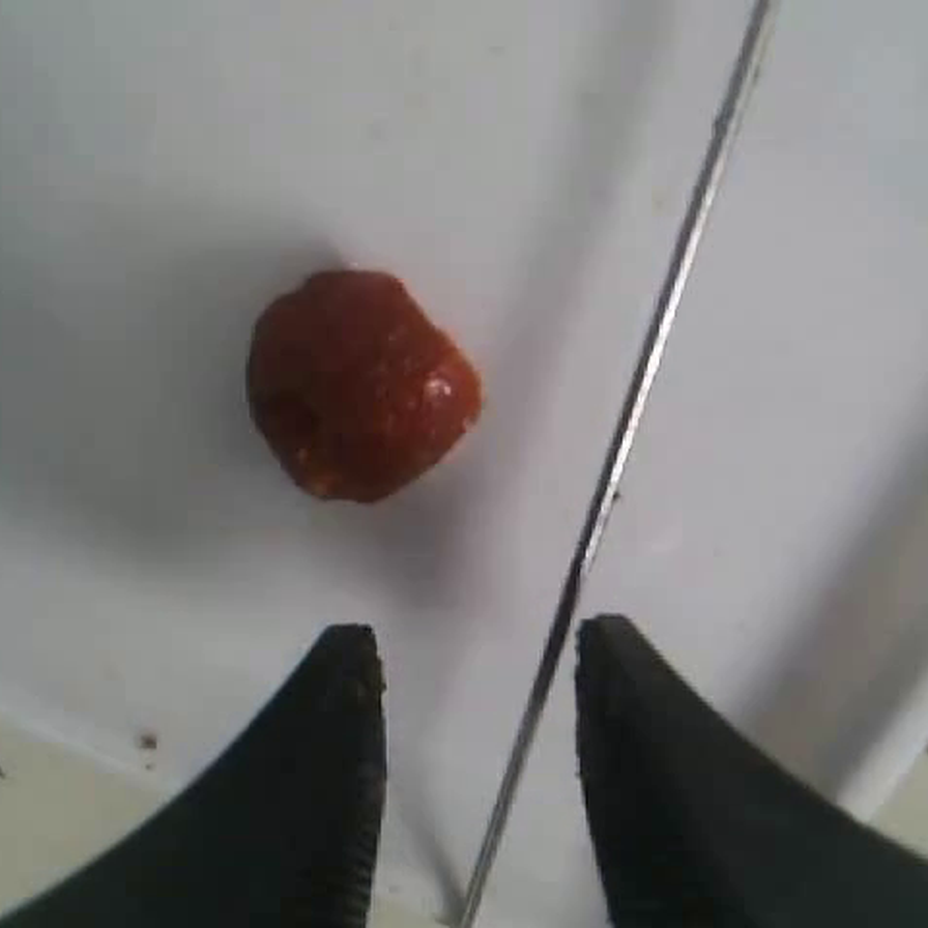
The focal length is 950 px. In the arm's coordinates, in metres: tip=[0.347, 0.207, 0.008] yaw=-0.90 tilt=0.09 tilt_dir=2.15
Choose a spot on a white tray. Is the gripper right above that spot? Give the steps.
White tray: pixel (89, 182)
Spot straight below the gripper: (484, 605)
Gap right in the picture ≈ -0.055 m
Gap up in the picture ≈ 0.058 m
Picture right, in the arm's axes = (cos(yaw), sin(yaw)) = (cos(-0.90), sin(-0.90)) = (0.622, -0.783)
Picture up, in the arm's axes = (-sin(yaw), cos(yaw)) = (0.783, 0.622)
Move = gap right × picture right + gap up × picture up = -0.055 × (0.622, -0.783) + 0.058 × (0.783, 0.622) = (0.011, 0.079) m
Target = tip + move = (0.347, 0.207) + (0.011, 0.079) = (0.358, 0.286) m
Distance to move = √(0.011² + 0.079²) = 0.080 m
Lined up (within 0.02 m)? 0.080 ≥ 0.02, so no
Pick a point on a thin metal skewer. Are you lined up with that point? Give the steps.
Thin metal skewer: pixel (747, 62)
Spot straight below the gripper: (484, 605)
Gap right in the picture ≈ 0.029 m
Gap up in the picture ≈ 0.075 m
Picture right, in the arm's axes = (cos(yaw), sin(yaw)) = (cos(-0.90), sin(-0.90)) = (0.622, -0.783)
Picture up, in the arm's axes = (-sin(yaw), cos(yaw)) = (0.783, 0.622)
Move = gap right × picture right + gap up × picture up = 0.029 × (0.622, -0.783) + 0.075 × (0.783, 0.622) = (0.077, 0.024) m
Target = tip + move = (0.347, 0.207) + (0.077, 0.024) = (0.424, 0.231) m
Distance to move = √(0.077² + 0.024²) = 0.081 m
Lined up (within 0.02 m)? 0.081 ≥ 0.02, so no
